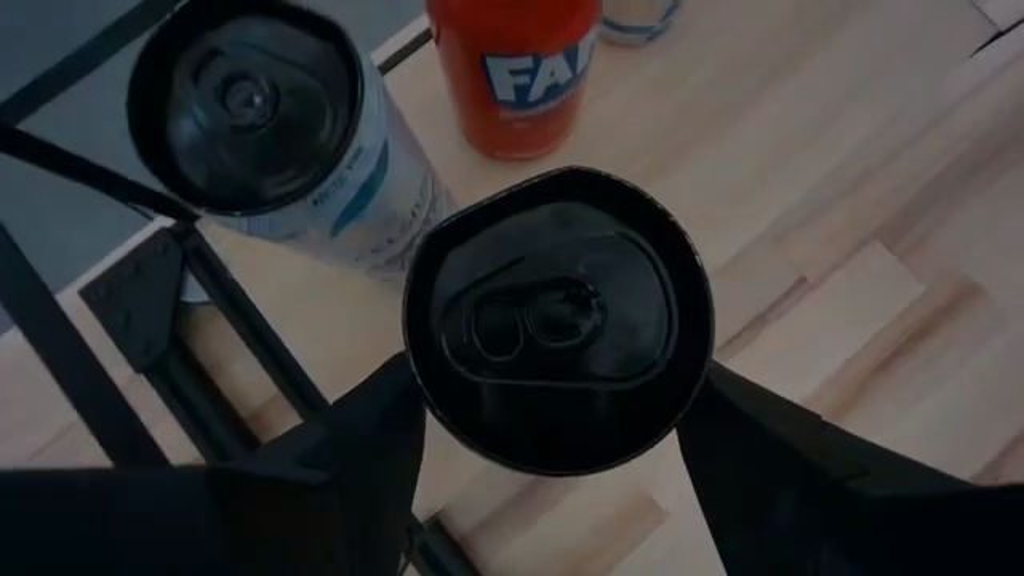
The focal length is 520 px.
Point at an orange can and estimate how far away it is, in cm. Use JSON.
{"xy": [514, 42], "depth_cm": 16.7}
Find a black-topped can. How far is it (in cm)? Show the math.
Location: (272, 135)
Opposite edges: (239, 229), (350, 40)
Size in pixels = sqrt((350 - 239)^2 + (229 - 40)^2) = 219 px
Physical size: about 4.9 cm
Depth = focal length * physical size / size in pixels = 520 * 4.9 / 219 = 11.6 cm
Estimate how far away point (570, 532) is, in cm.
29.4
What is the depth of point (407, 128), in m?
0.148
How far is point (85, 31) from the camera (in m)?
1.268
